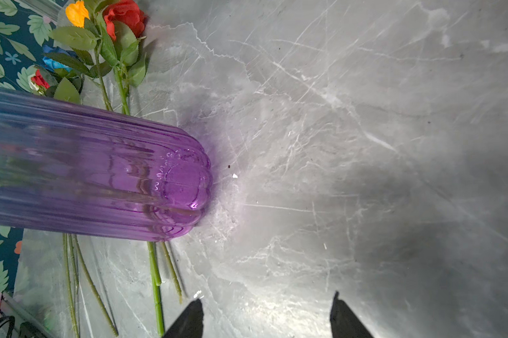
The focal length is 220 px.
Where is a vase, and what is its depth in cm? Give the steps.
Pixel: (108, 174)
Opposite edges: (64, 232), (79, 105)
Size in the image = sqrt((79 - 64)**2 + (232 - 105)**2) = 128 px
Physical size ~ 8.3 cm
Distance from the camera = focal length * physical size / size in the image = 220 * 8.3 / 128 = 14.3 cm
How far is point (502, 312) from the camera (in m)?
0.11
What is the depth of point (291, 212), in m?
0.17
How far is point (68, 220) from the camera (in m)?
0.15
